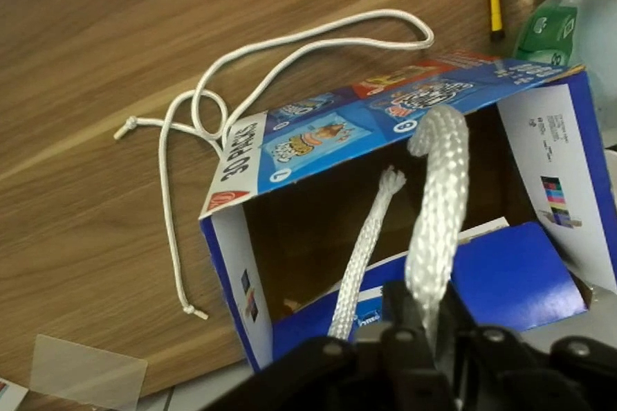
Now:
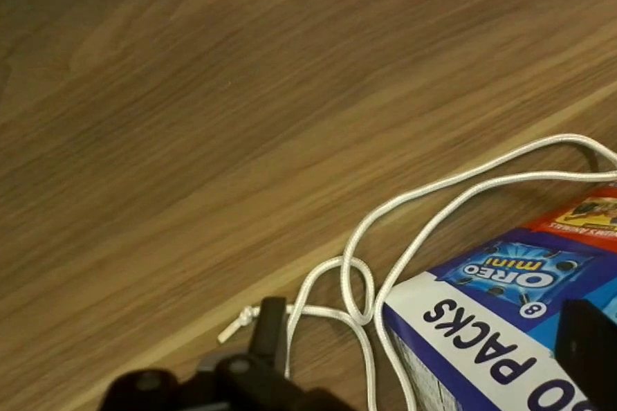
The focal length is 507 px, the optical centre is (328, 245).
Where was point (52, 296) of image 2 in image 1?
[5, 88]
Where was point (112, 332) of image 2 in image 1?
[44, 120]
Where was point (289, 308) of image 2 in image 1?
[160, 122]
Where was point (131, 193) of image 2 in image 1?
[50, 21]
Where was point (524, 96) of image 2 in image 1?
out of view
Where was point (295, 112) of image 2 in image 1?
out of view
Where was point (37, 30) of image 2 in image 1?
out of view
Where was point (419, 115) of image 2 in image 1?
out of view
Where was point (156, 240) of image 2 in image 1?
[69, 58]
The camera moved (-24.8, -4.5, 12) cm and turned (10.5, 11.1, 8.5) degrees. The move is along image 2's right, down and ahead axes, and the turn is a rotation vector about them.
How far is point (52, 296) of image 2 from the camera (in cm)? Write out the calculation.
In image 1: (5, 88)
Lens distortion: small
Without the rotation = (5, 88) rotated by (-10.5, -11.1, -8.5) degrees = (-156, 231)
Parallax in x = -156 - 52 = -208 px
Pixels from centre = -156 - 328 = -484 px
Depth = (focal length × move right - pixels from centre × move ahead) / parallax = (507 × (-24.8) - (-484) × 12) / (-208) = (-12573.6 - (-5808)) / (-208) = -6765.6 / (-208) = 32.5 cm
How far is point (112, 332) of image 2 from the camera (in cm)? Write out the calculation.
In image 1: (44, 120)
Lens distortion: small
Without the rotation = (44, 120) rotated by (-10.5, -11.1, -8.5) degrees = (-105, 260)
Parallax in x = -105 - 112 = -217 px
Pixels from centre = -105 - 328 = -433 px
Depth = (focal length × move right - pixels from centre × move ahead) / parallax = (507 × (-24.8) - (-433) × 12) / (-217) = (-12573.6 - (-5196)) / (-217) = -7377.6 / (-217) = 34.0 cm
